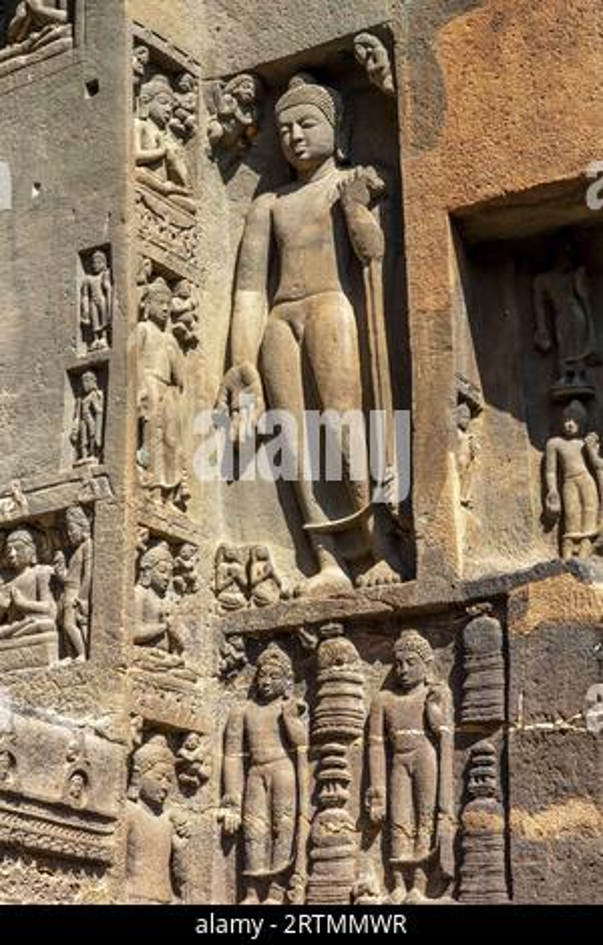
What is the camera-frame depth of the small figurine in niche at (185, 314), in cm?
981.2
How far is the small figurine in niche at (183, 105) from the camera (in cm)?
1013.3
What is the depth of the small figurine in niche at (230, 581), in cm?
956.2
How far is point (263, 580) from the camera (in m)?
9.48
